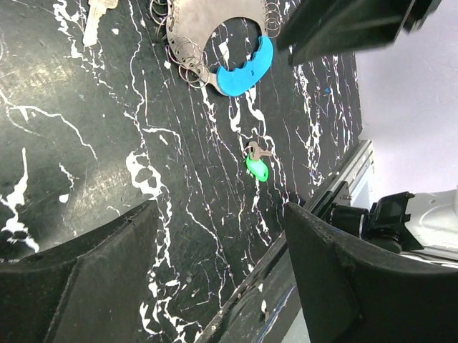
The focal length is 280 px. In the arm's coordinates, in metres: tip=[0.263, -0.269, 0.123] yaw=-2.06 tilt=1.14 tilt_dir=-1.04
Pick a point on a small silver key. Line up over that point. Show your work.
Small silver key: pixel (94, 13)
Going straight down, the gripper lands at: (121, 197)
Offset right in the image ≈ -0.027 m
Offset up in the image ≈ 0.129 m
Image right, in the arm's axes = (cos(yaw), sin(yaw)) = (cos(-2.06), sin(-2.06)) = (-0.470, -0.883)
Image up, in the arm's axes = (-sin(yaw), cos(yaw)) = (0.883, -0.470)
Move = offset right · image right + offset up · image up = -0.027 · (-0.470, -0.883) + 0.129 · (0.883, -0.470) = (0.127, -0.037) m
Goal = tip + move = (0.263, -0.269) + (0.127, -0.037) = (0.390, -0.306) m
Distance to move = √(0.127² + (-0.037)²) = 0.132 m
Lined up before the move (within 0.02 m)? 0.132 ≥ 0.02, so no
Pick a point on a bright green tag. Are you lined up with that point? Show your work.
Bright green tag: pixel (256, 167)
Going straight down, the gripper lands at: (121, 197)
Offset right in the image ≈ 0.173 m
Offset up in the image ≈ 0.029 m
Image right, in the arm's axes = (cos(yaw), sin(yaw)) = (cos(-2.06), sin(-2.06)) = (-0.470, -0.883)
Image up, in the arm's axes = (-sin(yaw), cos(yaw)) = (0.883, -0.470)
Move = offset right · image right + offset up · image up = 0.173 · (-0.470, -0.883) + 0.029 · (0.883, -0.470) = (-0.056, -0.166) m
Goal = tip + move = (0.263, -0.269) + (-0.056, -0.166) = (0.207, -0.435) m
Distance to move = √((-0.056)² + (-0.166)²) = 0.175 m
Lined up (within 0.02 m)? 0.175 ≥ 0.02, so no
